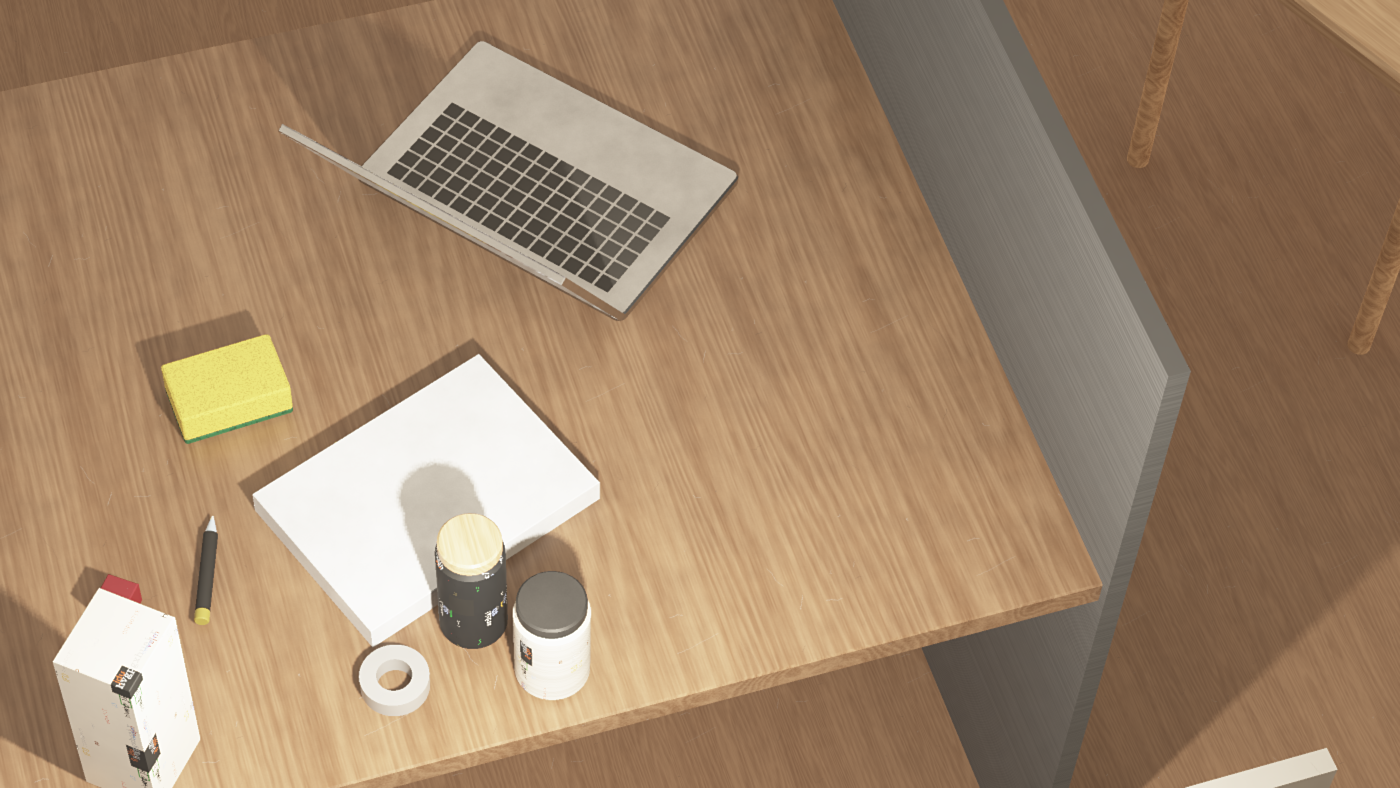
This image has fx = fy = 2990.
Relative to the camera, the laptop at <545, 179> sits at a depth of 2.96 m.
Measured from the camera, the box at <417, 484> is 2.73 m away.
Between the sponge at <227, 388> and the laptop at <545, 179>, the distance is 0.40 m.
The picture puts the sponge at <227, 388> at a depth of 2.77 m.
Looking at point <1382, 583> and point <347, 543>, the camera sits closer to point <347, 543>.
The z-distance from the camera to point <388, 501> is 2.71 m.
